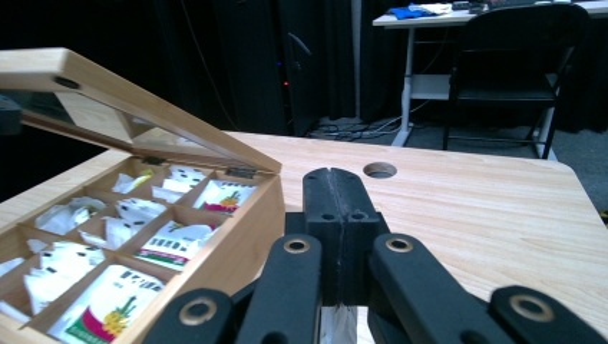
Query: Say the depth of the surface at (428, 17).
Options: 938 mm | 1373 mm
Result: 1373 mm
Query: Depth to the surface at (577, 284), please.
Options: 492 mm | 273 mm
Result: 273 mm
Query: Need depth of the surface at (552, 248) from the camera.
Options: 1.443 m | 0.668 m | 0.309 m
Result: 0.309 m
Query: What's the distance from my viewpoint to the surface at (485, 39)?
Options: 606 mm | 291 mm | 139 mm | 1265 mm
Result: 1265 mm
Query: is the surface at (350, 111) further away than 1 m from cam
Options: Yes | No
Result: Yes
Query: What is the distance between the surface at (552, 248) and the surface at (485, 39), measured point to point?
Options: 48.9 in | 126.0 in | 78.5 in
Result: 48.9 in
